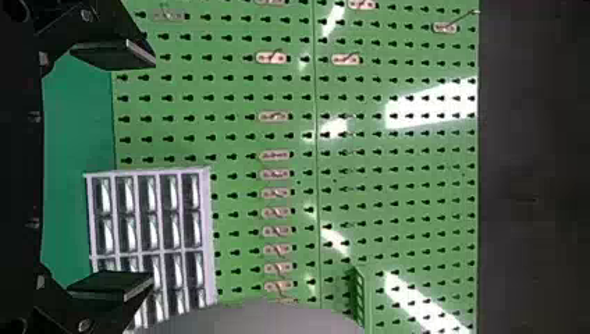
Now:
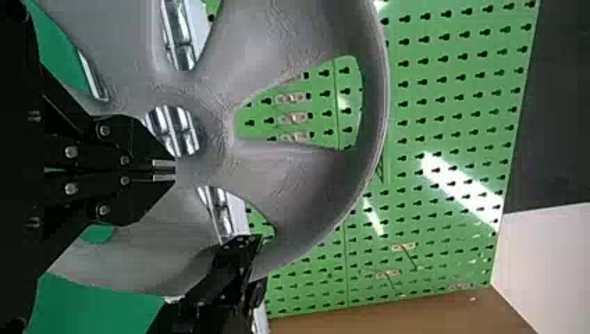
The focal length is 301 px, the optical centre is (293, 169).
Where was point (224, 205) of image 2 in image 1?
out of view
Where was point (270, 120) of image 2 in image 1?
[256, 269]
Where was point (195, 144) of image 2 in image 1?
[186, 302]
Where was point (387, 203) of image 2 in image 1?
out of view
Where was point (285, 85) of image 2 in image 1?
[274, 237]
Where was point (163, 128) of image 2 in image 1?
[156, 286]
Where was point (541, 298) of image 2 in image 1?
out of view
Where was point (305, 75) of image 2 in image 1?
[292, 229]
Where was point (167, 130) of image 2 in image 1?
[160, 287]
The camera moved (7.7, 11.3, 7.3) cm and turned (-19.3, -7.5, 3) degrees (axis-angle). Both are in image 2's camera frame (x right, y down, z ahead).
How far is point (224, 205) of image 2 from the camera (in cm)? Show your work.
In image 1: out of view, so can't triangulate
Estimated depth ≈ 66.8 cm
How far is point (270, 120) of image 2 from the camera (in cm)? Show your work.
In image 1: (256, 269)
Lens distortion: small
With the camera's turn undone = (256, 269) rotated by (19.3, 7.5, -3) degrees = (299, 164)
Shift in y = 164 − 120 = 44 px
Pixels from centre = 164 − 169 = -5 px
Depth = (focal length × move down − pixels from centre × move ahead) / shift = (301 × 11.3 − (-5) × 7.3) / 44 = (3401.3 − (-36.5)) / 44 = 3437.8 / 44 = 78.1 cm
